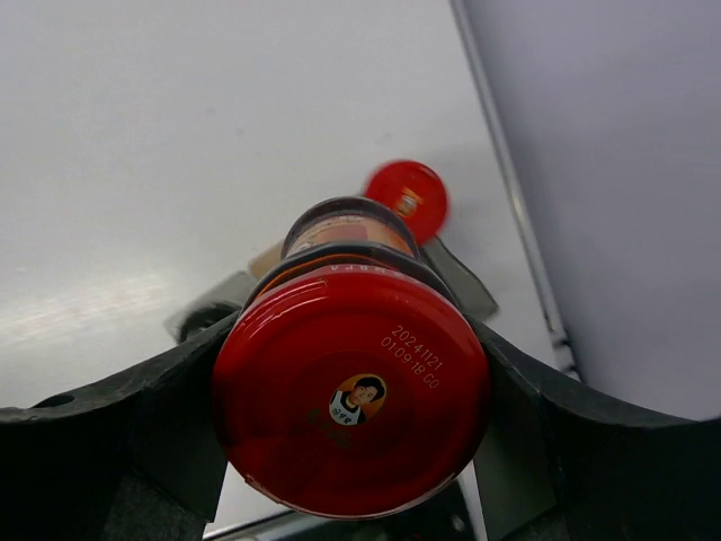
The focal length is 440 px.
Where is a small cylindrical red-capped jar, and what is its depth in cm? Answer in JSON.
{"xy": [352, 397], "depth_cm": 10.0}
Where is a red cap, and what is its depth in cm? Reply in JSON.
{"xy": [407, 186], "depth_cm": 32.8}
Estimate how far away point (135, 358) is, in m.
0.413
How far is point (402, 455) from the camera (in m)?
0.104
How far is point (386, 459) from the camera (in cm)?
10.4
